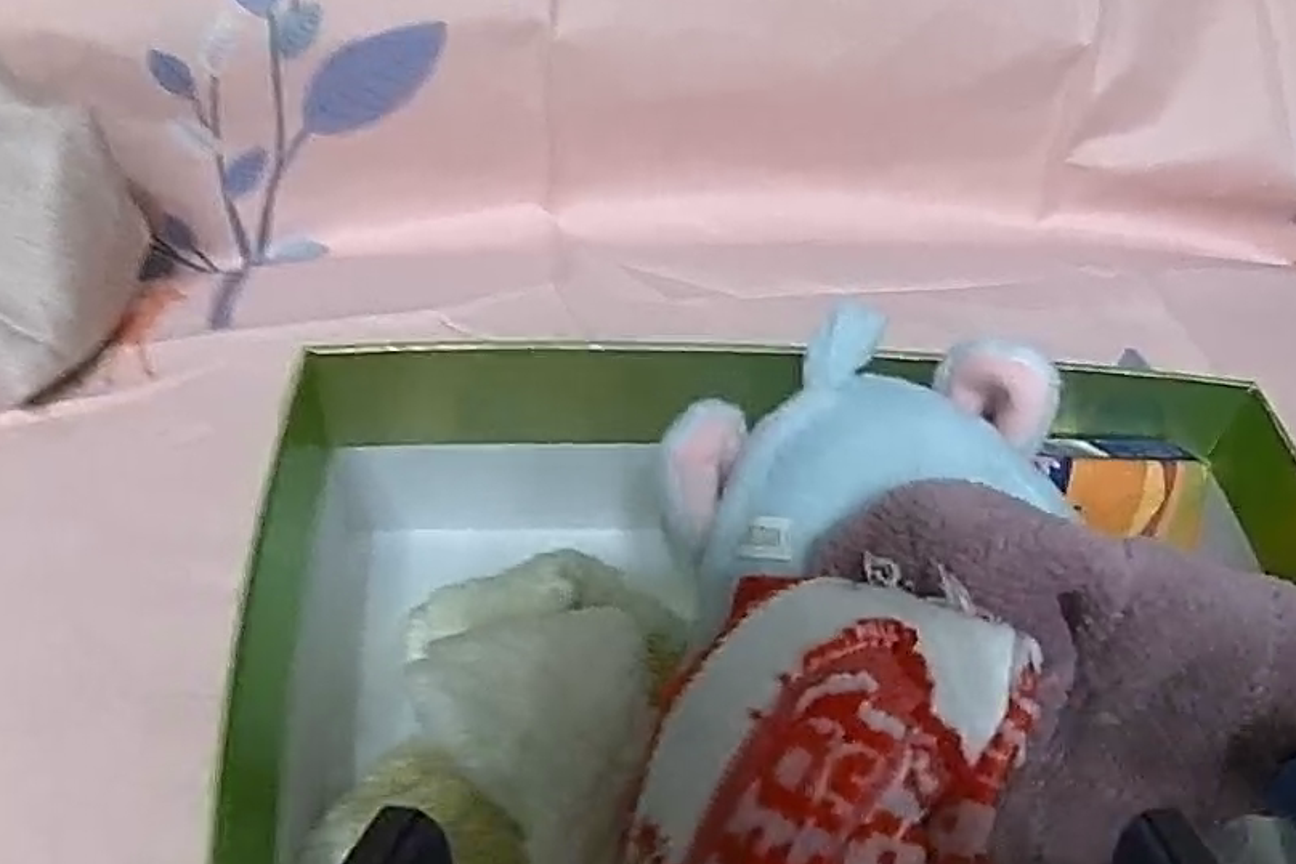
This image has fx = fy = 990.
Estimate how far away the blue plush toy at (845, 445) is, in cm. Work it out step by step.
Real size ≈ 8.6 cm
Edge pixels: (666, 505), (1057, 375)
Size in pixels = sqrt((1057 - 666)^2 + (505 - 375)^2) = 412 px
Depth = focal length * real size / size in pixels = 990 * 8.6 / 412 = 20.7 cm
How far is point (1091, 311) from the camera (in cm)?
40.3
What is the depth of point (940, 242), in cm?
43.4
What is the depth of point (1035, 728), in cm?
16.5
